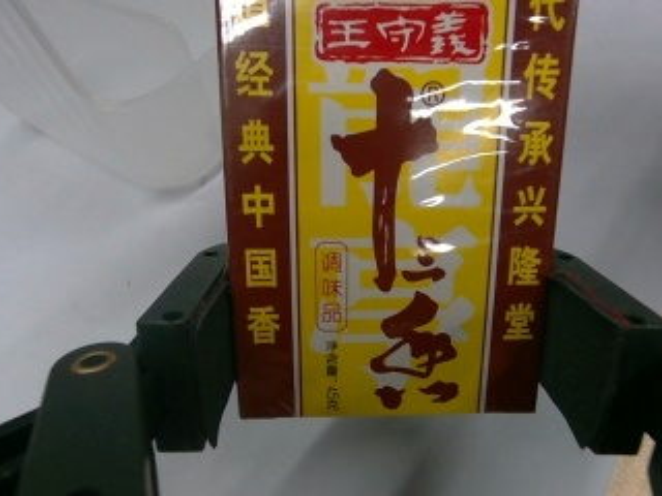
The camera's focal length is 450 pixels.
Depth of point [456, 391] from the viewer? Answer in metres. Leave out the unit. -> 0.083
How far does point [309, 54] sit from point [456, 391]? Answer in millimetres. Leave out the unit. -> 65
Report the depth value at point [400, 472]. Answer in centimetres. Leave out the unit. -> 12.3
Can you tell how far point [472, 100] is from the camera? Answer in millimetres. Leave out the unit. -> 73
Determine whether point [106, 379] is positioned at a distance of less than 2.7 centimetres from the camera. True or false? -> False
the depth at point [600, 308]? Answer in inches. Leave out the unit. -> 2.7
